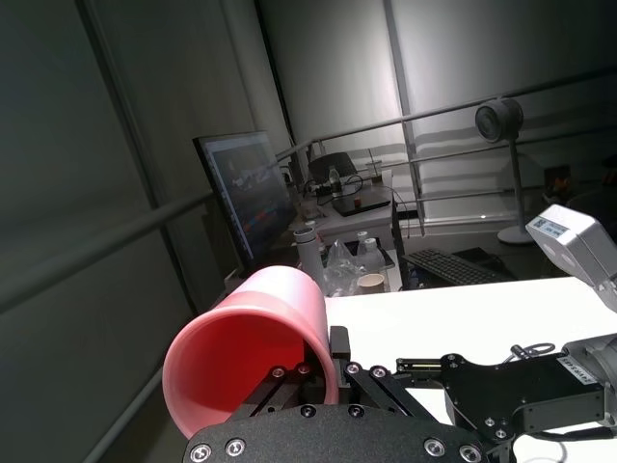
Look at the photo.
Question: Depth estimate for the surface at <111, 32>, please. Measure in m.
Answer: It's about 1.18 m away.

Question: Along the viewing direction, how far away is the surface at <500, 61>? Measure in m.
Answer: Close to 2.58 m.

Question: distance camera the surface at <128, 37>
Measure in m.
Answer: Estimated at 1.27 m.

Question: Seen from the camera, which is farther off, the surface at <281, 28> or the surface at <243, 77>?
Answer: The surface at <281, 28>.

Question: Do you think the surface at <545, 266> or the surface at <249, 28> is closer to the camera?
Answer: Going with the surface at <545, 266>.

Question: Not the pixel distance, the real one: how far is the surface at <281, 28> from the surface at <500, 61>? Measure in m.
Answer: Estimated: 1.63 m.

